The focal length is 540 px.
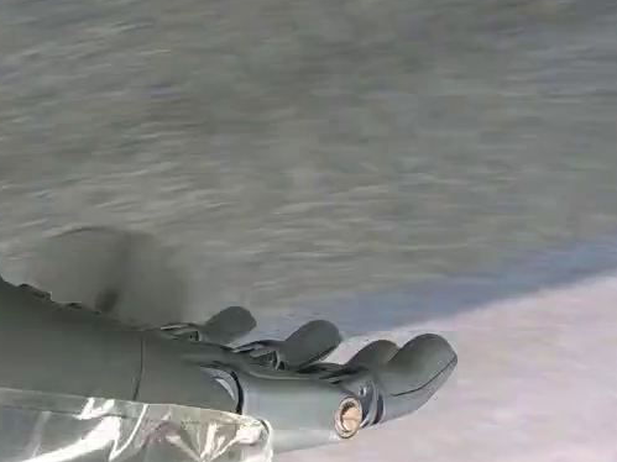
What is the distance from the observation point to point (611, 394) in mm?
1230

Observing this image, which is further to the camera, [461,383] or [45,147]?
[461,383]

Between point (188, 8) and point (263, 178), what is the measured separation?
0.305 meters

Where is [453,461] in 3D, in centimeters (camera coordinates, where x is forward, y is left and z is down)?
(128.6, -34.5, 55.0)

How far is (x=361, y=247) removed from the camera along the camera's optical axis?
1.026 metres

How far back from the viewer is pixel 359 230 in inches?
39.73

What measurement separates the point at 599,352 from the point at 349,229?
2.110 feet

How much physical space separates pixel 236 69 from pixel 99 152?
0.905ft

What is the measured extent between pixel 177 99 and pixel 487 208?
1.934ft

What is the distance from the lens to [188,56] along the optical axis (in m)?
0.838

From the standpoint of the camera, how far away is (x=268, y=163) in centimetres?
94.0

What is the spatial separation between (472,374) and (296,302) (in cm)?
43.2

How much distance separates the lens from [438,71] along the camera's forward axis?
0.873 m

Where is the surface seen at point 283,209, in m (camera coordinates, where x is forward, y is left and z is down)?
(0.984, 0.045, -0.040)

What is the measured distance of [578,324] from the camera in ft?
3.715

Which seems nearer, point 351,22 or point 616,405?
point 351,22

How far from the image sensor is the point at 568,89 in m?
0.900

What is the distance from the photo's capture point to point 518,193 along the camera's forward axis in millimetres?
986

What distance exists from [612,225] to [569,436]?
1.840ft

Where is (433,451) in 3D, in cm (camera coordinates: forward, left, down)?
(126.6, -29.3, 51.8)

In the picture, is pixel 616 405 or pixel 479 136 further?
pixel 616 405
